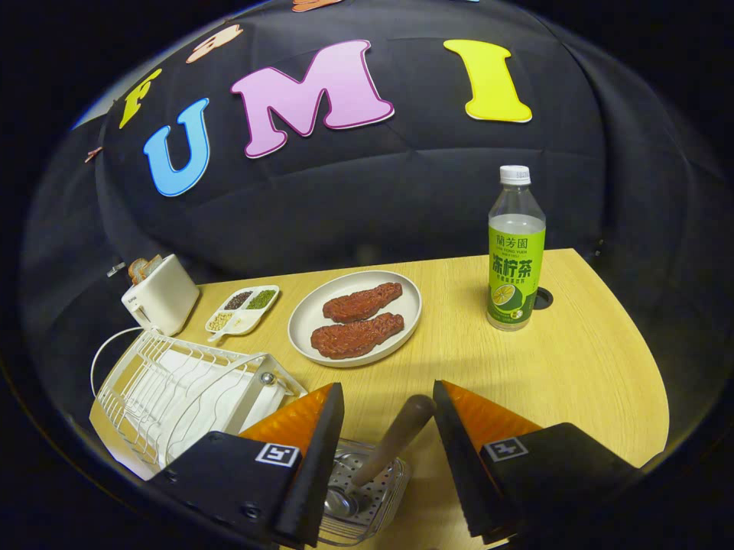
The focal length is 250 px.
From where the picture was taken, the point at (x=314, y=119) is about 42 cm away.
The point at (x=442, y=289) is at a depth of 36 cm.
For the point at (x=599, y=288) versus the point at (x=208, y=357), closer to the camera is the point at (x=599, y=288).
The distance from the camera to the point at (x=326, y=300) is 41 cm.
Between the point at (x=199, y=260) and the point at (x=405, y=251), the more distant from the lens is the point at (x=199, y=260).
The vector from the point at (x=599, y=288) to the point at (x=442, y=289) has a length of 26 cm.
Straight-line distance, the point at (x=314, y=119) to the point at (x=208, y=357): 56 cm.
